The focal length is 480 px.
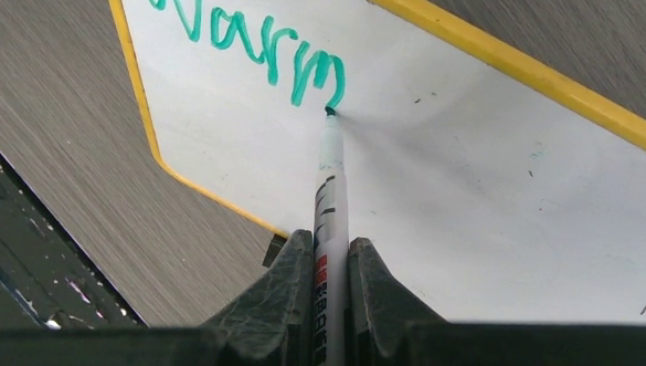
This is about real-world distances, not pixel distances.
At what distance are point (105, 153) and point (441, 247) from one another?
24.3cm

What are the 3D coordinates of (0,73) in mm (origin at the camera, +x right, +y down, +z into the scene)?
(-224, -76, 340)

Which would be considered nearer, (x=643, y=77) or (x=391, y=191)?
(x=391, y=191)

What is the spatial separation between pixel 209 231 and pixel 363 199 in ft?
0.513

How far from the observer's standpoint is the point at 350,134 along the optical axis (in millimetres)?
183

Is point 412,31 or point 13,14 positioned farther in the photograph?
point 13,14

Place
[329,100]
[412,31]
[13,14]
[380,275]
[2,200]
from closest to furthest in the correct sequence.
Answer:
[380,275] < [412,31] < [329,100] < [13,14] < [2,200]

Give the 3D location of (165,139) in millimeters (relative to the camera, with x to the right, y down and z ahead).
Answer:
(-88, -24, 271)

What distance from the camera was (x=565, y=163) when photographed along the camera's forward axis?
0.144 m

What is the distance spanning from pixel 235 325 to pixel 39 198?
33.4 cm

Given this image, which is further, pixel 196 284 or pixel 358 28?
pixel 196 284

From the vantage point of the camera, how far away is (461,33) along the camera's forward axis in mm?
124

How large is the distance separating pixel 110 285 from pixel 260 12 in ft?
0.921

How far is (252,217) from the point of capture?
0.306m

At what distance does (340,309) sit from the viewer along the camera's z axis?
10.9cm

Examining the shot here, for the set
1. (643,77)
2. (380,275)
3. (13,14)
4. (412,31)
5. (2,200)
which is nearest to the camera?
(380,275)

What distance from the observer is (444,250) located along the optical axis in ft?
0.756

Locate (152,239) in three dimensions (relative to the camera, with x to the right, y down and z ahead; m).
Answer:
(-0.122, 0.041, 0.348)

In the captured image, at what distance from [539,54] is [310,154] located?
0.178m

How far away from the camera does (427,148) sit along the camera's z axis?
17.1cm

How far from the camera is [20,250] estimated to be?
1.183 ft

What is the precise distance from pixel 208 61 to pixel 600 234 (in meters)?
0.160

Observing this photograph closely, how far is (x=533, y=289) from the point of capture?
225mm
